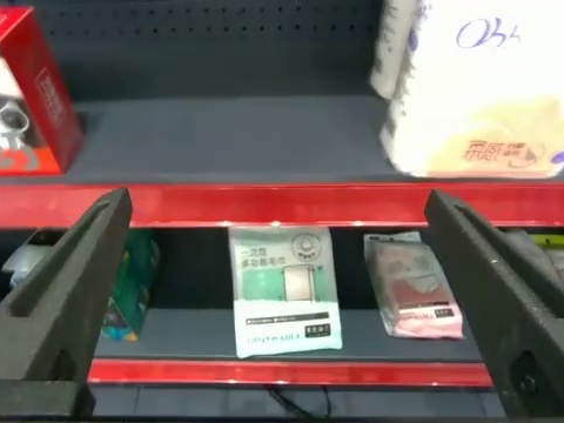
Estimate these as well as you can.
Along the camera's viewing axis, how much farther is pixel x=183, y=239 than pixel x=358, y=143 in cm? No need to be exact. Just the number. 38
Along the camera's viewing axis, how much farther is pixel x=88, y=119 than pixel x=13, y=105 in cm? No need to be exact. Just the number. 11
Along the camera's viewing axis, how much farther is pixel x=310, y=380 than pixel x=558, y=125 in cm? No need to be exact. Just the number. 30
Measure how far pixel x=13, y=105 and pixel x=558, y=125 are from each other. I need it in cm. No need to be exact. Just the number. 42
Looking at this photo, what's the depth of pixel x=541, y=155 in cm? No need to be exact. Just the number. 33
Measure pixel x=541, y=155 to pixel x=183, y=239, straight line. I need it in cm. No need to be exact. Just the number. 59
